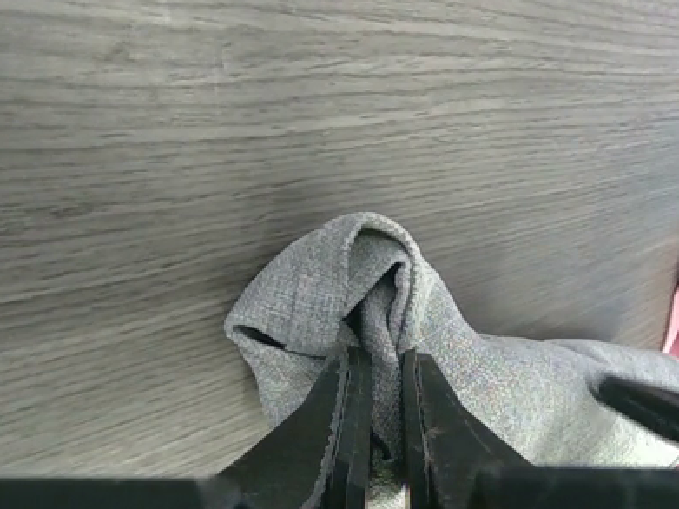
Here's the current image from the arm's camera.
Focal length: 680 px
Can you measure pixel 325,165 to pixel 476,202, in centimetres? 6.3cm
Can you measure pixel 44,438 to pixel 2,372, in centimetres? 1.7cm
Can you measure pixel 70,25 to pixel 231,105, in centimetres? 3.2cm
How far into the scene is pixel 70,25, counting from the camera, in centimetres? 10.7cm
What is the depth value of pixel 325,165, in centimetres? 15.3cm
